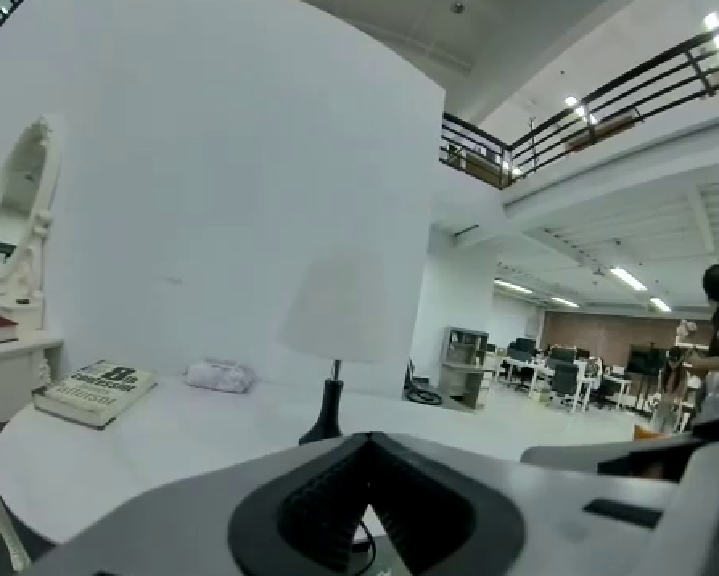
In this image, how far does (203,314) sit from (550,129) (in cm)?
417.5

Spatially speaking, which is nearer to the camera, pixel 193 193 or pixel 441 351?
pixel 193 193

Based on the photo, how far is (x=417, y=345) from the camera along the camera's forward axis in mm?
3718

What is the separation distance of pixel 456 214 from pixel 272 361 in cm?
315.6

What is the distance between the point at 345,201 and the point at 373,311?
0.515 metres

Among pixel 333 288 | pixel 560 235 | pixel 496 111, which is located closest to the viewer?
pixel 333 288

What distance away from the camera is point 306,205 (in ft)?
2.433

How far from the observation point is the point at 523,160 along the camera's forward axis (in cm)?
297.6

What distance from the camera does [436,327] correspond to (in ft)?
12.463

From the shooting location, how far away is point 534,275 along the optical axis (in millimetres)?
4477

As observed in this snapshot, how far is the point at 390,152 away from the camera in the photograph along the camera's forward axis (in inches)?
32.30

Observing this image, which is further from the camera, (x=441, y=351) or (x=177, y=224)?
(x=441, y=351)

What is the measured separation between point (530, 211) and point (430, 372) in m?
2.748

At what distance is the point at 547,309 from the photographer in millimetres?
5057

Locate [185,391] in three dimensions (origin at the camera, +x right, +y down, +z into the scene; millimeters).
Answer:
(-434, 248, 494)

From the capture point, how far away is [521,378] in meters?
4.591

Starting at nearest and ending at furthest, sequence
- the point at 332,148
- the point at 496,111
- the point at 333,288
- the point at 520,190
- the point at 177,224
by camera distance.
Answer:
the point at 333,288, the point at 177,224, the point at 332,148, the point at 520,190, the point at 496,111

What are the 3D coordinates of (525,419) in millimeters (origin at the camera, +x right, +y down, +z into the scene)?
(2458, 1877, 2845)

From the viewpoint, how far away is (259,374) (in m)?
0.672

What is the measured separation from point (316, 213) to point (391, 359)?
20.81 inches

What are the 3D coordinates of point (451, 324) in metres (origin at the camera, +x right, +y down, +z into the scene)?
(1.524, 0.584, 3.850)

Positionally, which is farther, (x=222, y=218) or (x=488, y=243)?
(x=488, y=243)

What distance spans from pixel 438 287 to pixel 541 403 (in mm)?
3131
